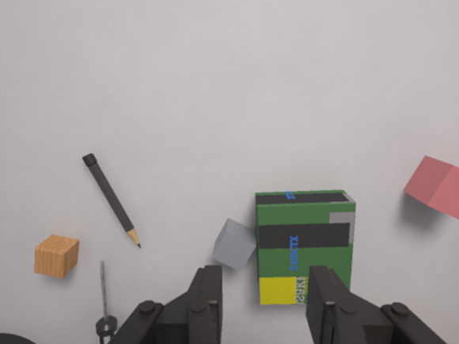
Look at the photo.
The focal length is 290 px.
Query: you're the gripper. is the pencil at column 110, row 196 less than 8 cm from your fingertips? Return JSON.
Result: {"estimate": false}
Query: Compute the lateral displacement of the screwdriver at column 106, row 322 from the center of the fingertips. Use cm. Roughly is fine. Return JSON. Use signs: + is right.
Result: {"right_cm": -13}
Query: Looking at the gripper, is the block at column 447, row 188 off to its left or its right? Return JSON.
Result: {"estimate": "right"}
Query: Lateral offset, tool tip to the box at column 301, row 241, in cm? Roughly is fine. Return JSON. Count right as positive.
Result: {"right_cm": 4}
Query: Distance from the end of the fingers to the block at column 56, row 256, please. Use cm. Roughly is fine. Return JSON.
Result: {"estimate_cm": 21}
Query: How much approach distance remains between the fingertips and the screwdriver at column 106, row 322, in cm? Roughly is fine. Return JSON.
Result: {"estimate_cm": 12}
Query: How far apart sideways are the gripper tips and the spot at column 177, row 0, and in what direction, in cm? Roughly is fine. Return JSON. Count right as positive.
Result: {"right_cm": -6}
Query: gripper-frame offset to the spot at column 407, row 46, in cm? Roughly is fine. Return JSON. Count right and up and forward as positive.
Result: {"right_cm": 11, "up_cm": 10, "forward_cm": 14}
